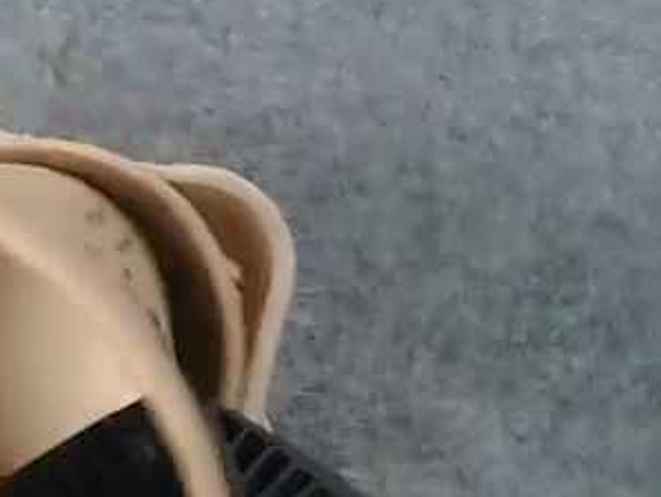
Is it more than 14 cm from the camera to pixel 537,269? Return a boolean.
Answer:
true
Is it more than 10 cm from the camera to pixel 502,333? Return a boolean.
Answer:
true
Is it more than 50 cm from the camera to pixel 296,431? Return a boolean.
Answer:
false
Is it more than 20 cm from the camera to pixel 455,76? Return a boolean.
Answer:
true
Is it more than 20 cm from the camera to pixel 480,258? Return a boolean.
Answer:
true
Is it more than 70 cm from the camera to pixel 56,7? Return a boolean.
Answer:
false
